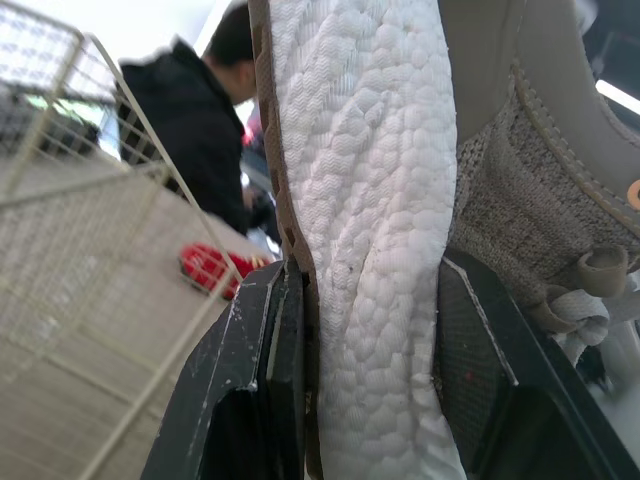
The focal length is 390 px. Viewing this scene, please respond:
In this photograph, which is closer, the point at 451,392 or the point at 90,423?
the point at 451,392

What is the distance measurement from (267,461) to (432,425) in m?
0.033

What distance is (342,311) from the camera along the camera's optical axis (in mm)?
79

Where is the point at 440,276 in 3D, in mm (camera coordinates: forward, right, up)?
(78, 23, -8)

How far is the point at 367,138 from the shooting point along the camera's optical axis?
0.268ft

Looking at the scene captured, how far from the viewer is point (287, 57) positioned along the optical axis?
0.081m

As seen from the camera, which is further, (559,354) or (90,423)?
(90,423)

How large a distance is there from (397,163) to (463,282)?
2.8 centimetres

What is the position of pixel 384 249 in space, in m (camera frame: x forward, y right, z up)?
(0.079, 0.012, -0.002)

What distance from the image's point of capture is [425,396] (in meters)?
0.076

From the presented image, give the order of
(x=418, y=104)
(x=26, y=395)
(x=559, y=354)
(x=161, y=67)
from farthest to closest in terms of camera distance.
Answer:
(x=161, y=67)
(x=26, y=395)
(x=418, y=104)
(x=559, y=354)

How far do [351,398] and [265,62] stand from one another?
7.1 centimetres

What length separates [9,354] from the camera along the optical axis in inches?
11.44

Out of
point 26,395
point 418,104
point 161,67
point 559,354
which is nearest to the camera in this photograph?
point 559,354

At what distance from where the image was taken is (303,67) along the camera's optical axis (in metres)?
0.080

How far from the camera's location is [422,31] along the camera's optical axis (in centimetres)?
8.3

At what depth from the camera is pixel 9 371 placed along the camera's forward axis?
0.923 ft

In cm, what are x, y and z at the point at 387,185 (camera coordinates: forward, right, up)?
(8.1, 1.3, 1.1)

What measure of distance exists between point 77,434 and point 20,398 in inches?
1.83

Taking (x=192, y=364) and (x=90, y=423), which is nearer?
(x=192, y=364)

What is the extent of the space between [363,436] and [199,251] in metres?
0.469

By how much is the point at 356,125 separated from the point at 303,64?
0.054ft

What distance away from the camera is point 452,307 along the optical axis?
0.236 feet
